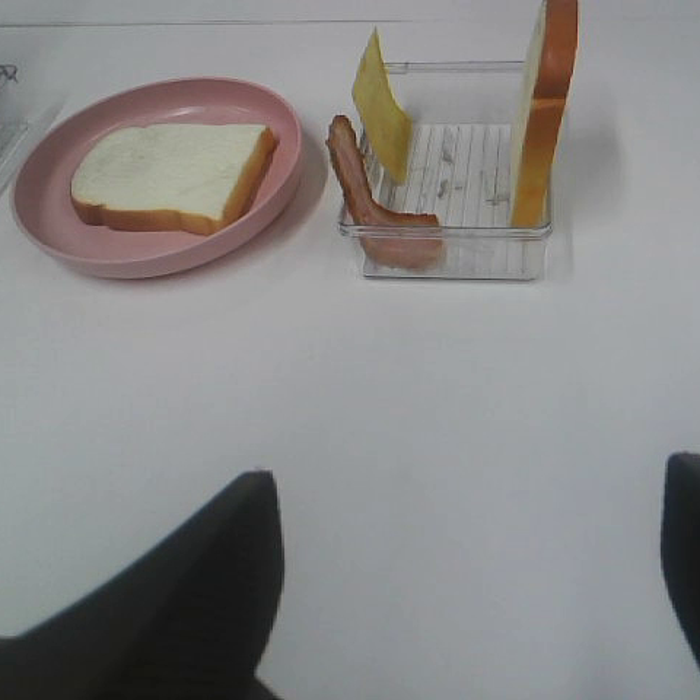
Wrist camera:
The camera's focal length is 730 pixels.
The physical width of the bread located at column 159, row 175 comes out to 13 cm.
